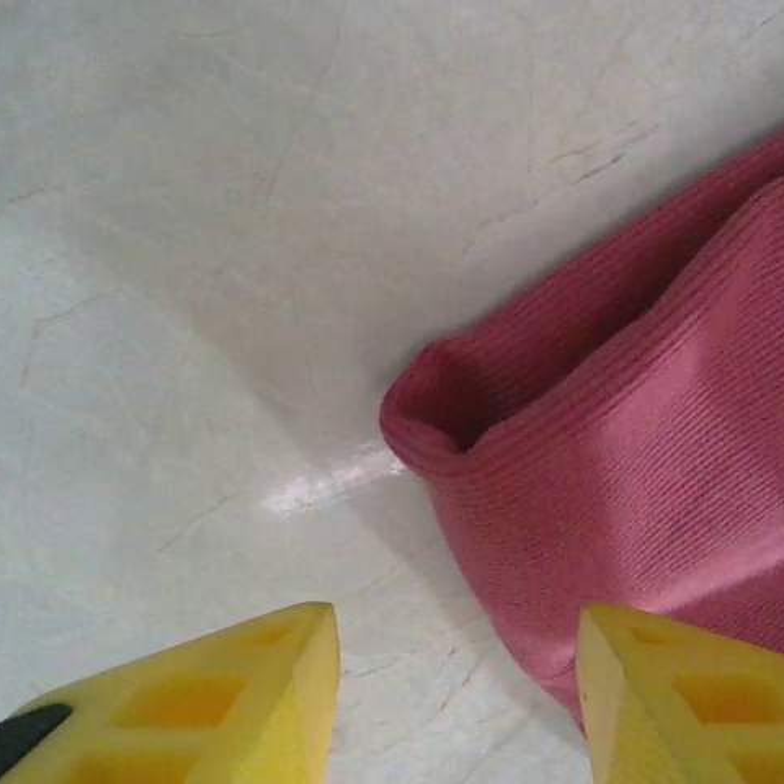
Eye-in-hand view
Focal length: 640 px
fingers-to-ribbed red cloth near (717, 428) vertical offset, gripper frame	Up by 1.2 cm
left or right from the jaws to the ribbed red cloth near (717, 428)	Right
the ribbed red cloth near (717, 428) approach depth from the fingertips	4.0 cm
